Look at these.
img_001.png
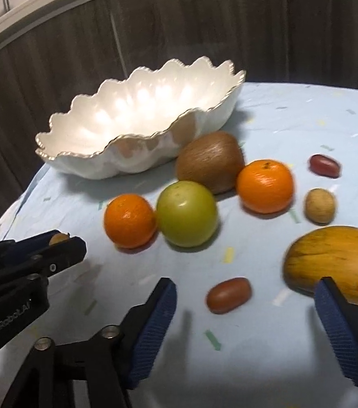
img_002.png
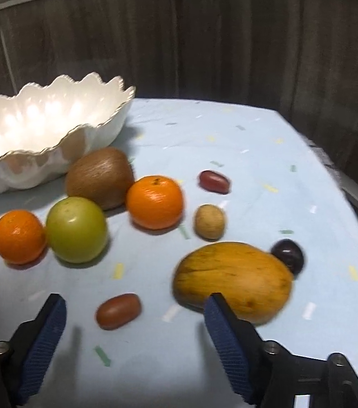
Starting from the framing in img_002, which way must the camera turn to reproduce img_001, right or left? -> Left.
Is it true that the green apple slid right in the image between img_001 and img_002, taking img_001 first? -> No.
